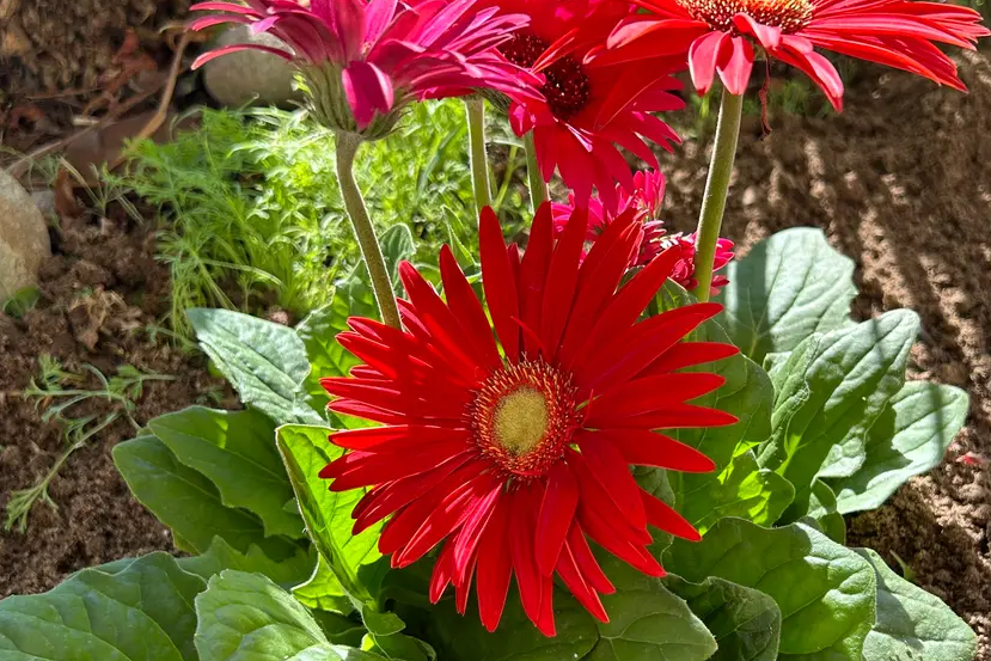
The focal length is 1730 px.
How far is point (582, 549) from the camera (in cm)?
38.0
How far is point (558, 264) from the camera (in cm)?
39.8
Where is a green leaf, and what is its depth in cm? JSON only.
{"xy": [285, 655], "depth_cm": 41.1}
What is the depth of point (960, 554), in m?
0.571
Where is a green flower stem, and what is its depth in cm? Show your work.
Position in the image: (717, 190)
Edge pixels: (698, 300), (734, 95)
Size in the image = sqrt((734 - 698)^2 + (300 - 95)^2) = 208 px
Actual size: about 4.9 cm
Distance = focal length * actual size / size in the image = 1730 * 4.9 / 208 = 40.8 cm
